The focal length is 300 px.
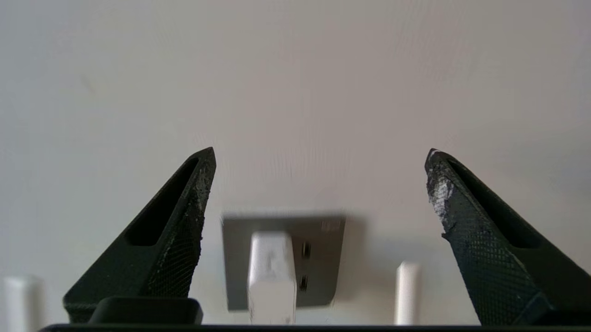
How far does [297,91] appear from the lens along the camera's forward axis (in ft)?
0.649

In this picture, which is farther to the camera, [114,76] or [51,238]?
[51,238]

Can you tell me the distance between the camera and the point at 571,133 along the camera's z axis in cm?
22.8

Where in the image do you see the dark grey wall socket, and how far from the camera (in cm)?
(323,230), 23.3 cm

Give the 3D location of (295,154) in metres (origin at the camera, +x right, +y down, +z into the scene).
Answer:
(0.000, -0.011, 0.214)

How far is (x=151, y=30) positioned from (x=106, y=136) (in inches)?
2.95

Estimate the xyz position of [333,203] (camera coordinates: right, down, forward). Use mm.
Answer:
(30, 25, 231)

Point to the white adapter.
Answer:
(272, 272)

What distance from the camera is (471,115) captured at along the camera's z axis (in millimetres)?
215

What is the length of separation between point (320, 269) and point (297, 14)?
187mm

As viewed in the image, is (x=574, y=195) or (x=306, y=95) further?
(x=574, y=195)

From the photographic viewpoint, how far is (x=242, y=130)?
0.669ft

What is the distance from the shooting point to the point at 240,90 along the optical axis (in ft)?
0.637

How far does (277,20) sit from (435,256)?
22.7 cm

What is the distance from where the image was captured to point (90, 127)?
0.194m

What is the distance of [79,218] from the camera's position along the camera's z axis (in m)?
0.216

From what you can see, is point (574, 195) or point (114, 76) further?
point (574, 195)

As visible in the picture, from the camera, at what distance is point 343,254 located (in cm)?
25.0

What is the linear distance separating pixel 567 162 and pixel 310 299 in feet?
0.774
